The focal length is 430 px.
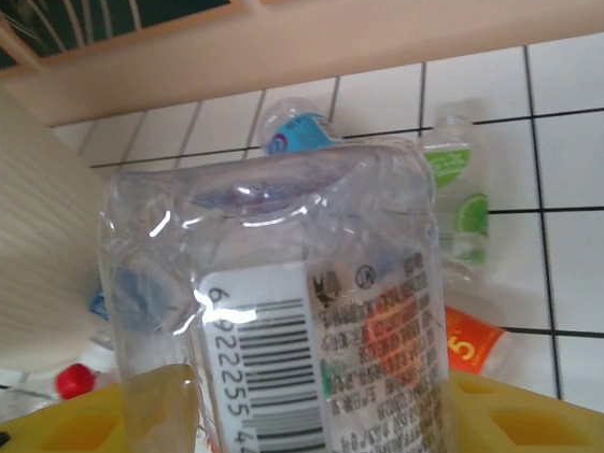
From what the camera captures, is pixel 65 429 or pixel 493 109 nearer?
pixel 65 429

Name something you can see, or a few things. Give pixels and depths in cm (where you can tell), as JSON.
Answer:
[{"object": "orange-labelled bottle", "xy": [475, 349], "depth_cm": 24.6}, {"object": "clear bottle", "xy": [279, 325]}, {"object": "bin", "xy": [10, 239], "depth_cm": 32.1}]

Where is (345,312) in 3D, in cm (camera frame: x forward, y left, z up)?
(6.0, -0.6, -1.2)

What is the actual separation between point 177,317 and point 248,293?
1.3 cm

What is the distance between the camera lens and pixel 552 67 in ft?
1.331

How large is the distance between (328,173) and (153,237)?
2.9 cm

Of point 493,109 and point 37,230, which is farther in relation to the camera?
point 493,109

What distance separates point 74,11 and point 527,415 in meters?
0.607

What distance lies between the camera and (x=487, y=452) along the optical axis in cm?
6.0

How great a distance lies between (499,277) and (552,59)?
0.235 meters

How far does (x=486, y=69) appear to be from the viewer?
1.422ft

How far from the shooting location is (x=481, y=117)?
0.406 meters

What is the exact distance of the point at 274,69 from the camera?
20.77 inches

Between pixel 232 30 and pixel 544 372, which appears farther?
pixel 232 30

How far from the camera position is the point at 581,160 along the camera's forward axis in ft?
1.145

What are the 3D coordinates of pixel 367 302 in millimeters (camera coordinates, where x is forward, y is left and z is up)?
(61, -9, -11)

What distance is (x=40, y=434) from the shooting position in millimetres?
63

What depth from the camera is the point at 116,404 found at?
0.072m
